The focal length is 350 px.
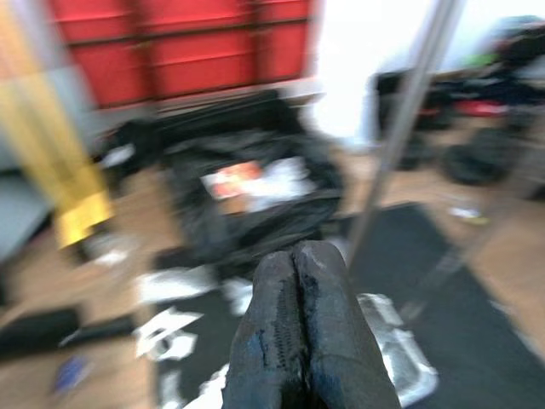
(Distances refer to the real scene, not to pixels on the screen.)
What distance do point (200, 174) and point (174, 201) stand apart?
0.540 ft

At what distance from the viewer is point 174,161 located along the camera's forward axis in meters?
0.912

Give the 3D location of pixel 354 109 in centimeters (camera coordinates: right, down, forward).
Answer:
(28.1, -34.4, 125.6)

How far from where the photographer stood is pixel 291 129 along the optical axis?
1.060m

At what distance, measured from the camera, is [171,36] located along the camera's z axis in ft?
3.371

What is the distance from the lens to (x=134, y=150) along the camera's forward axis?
1.163 metres

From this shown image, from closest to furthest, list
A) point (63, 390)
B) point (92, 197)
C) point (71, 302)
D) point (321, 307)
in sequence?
point (321, 307) < point (63, 390) < point (71, 302) < point (92, 197)

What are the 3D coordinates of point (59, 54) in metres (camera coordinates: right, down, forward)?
(-0.610, -0.418, 0.958)

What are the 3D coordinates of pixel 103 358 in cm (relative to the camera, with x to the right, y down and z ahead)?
(-40.9, 36.3, 80.7)

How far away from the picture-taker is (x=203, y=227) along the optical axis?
0.822 metres

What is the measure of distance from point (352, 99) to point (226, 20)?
0.502 meters

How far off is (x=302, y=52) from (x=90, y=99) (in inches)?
28.39

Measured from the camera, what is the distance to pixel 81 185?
101.0cm

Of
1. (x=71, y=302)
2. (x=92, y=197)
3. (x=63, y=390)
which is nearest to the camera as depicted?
(x=63, y=390)

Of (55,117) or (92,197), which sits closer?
(55,117)

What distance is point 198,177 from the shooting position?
3.138ft

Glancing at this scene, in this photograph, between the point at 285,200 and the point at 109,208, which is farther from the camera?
the point at 109,208

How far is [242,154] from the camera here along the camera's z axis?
1002 millimetres

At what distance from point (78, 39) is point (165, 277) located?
0.698m

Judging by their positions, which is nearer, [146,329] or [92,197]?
[146,329]

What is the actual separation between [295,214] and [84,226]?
611 millimetres

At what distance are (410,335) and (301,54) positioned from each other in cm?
97.0

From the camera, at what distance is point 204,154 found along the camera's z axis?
0.994 meters
